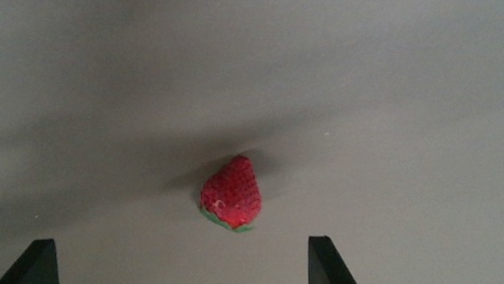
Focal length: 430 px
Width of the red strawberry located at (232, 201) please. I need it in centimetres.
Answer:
3.0 cm
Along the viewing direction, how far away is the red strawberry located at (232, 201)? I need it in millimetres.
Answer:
213 mm
